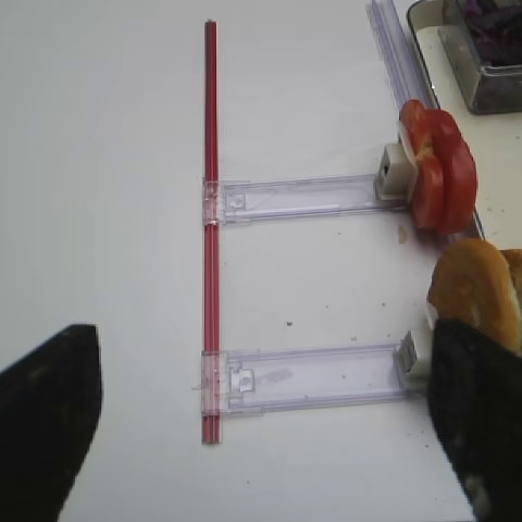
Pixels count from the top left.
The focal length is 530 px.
Q: Compared with the jaws, is the bun halves at (506,305) on the left or the right? Answer in JSON.
A: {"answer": "right"}
Q: What's the remaining forward stroke to the bun halves at (506,305) in inches? Answer in JSON.
A: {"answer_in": 4.7}
